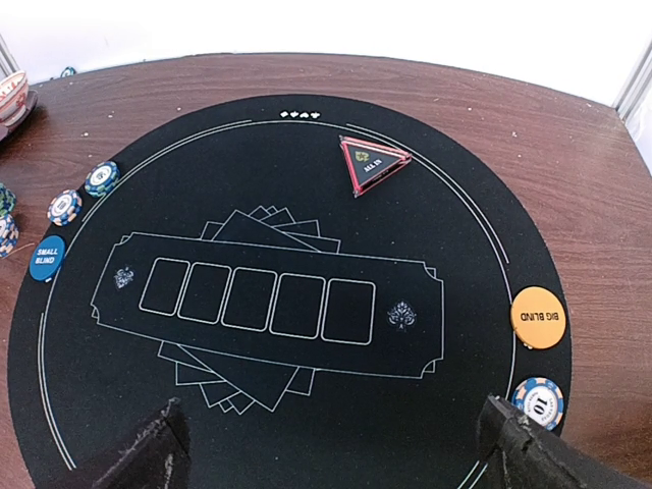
Are my finger tips less than 10 inches off from the orange Big Blind button @ (537,315)? Write 1 for yes and 0 for no.
1
Compared with the jaws, is the teal poker chip @ (537,396) on the left or the right?
Right
Figure out whether the blue button @ (48,255) lies left or right of the hand.
Left
Need depth of the blue button @ (48,255) from the camera.
10.1 inches
How far to go forward till I'm level with the teal poker chip @ (537,396)?
2.7 inches
